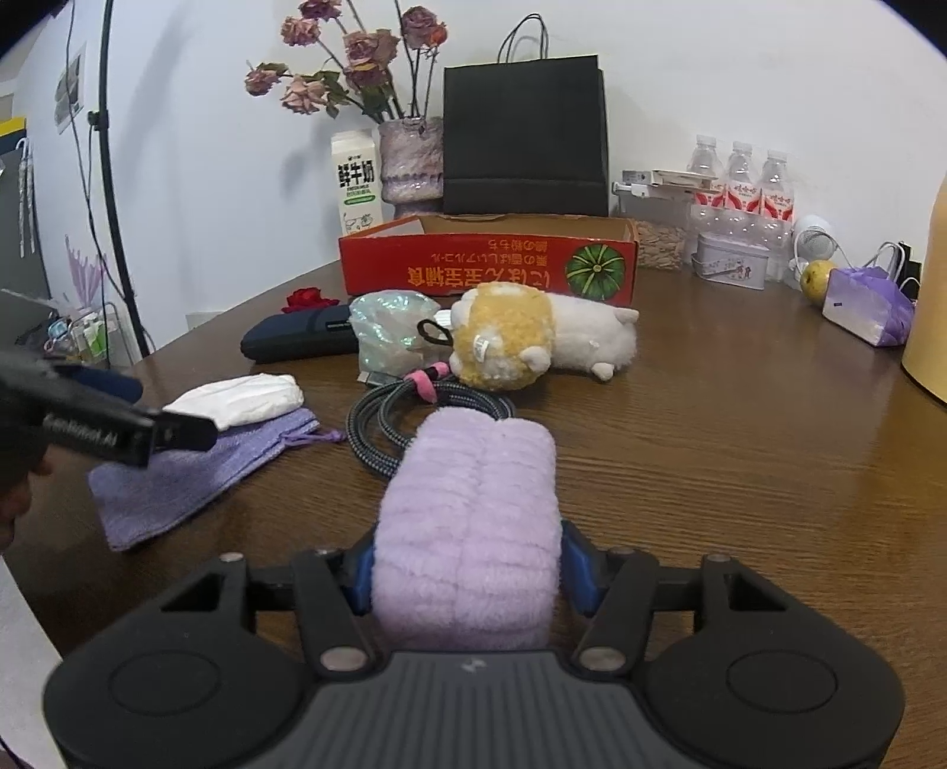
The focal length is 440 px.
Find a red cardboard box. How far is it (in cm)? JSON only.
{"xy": [435, 255], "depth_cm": 43.4}
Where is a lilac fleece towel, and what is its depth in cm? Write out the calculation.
Position in the image: (468, 535)
Edges: (378, 525), (560, 535)
Size in pixels = √((560 − 378)² + (535 − 525)²) = 182 px
Actual size ≈ 4.7 cm
Depth = focal length × actual size ÷ size in pixels = 440 × 4.7 ÷ 182 = 11.4 cm
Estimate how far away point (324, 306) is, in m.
0.388
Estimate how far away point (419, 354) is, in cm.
27.7
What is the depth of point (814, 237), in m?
0.483
